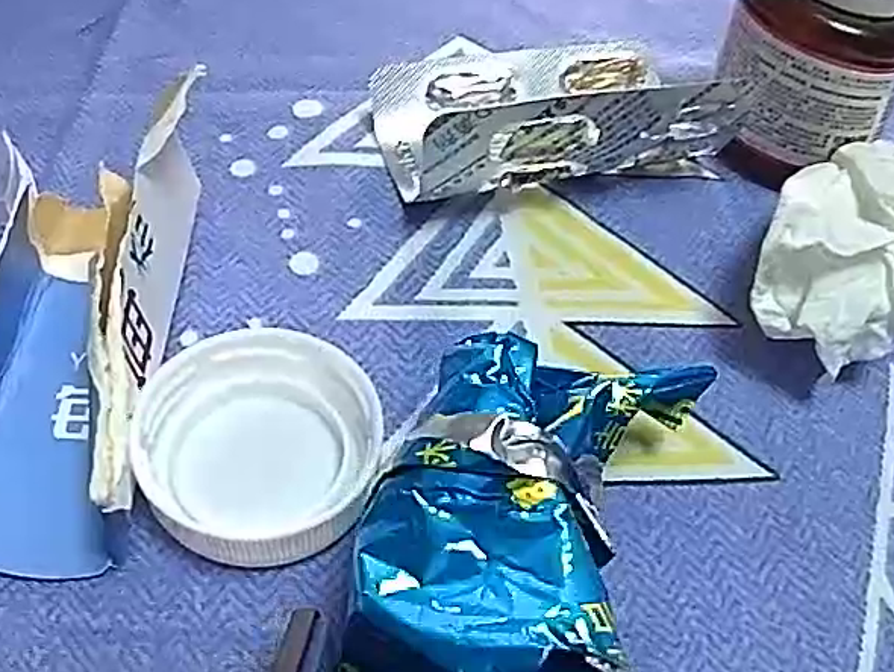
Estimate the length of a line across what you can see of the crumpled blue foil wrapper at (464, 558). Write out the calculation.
True size ≈ 3.0 cm
Edge pixels: (355, 533), (606, 592)
Apparent size = √((606 − 355)² + (592 − 533)²) = 258 px
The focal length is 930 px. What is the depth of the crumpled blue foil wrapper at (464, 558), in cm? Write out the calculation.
Distance = focal length × true size / apparent size = 930 × 3.0 / 258 = 10.8 cm
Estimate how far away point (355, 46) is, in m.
0.231
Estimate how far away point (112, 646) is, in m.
0.132
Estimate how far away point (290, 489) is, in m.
0.146
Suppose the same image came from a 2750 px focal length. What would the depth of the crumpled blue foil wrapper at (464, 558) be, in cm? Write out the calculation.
Distance = focal length × true size / apparent size = 2750 × 3.0 / 258 = 32.0 cm
